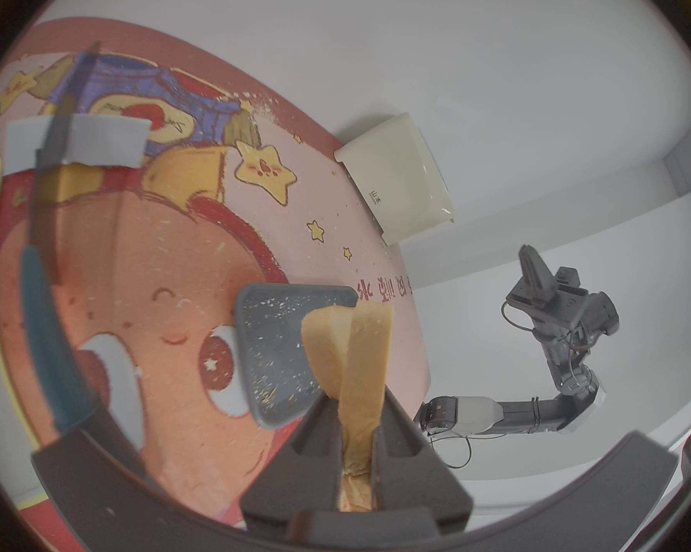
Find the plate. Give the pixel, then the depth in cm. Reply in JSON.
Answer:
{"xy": [276, 345], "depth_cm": 15.5}

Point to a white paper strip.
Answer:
[79, 139]

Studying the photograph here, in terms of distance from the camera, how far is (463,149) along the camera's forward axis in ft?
1.54

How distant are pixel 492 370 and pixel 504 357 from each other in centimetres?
9.3

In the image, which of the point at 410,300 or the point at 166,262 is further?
the point at 410,300

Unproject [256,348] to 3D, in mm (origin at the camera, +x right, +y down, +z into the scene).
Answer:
(-67, 54, 141)

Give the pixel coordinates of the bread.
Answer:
(350, 352)

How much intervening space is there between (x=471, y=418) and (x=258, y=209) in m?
0.51

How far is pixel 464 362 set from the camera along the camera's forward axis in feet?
2.89

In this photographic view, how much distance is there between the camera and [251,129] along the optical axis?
0.648 ft

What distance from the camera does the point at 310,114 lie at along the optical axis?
31.8 cm

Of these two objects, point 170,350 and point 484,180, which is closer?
point 170,350

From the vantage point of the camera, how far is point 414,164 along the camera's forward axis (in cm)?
31.9

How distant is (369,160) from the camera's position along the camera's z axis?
338 millimetres

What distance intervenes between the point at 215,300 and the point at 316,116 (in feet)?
1.25

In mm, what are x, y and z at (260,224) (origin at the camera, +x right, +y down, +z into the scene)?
(-80, -48, 179)

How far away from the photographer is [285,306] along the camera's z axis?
17.4 centimetres

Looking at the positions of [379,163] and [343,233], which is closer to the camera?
[343,233]

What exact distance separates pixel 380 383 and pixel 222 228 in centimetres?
15.9

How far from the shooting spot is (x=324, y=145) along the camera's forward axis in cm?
33.7
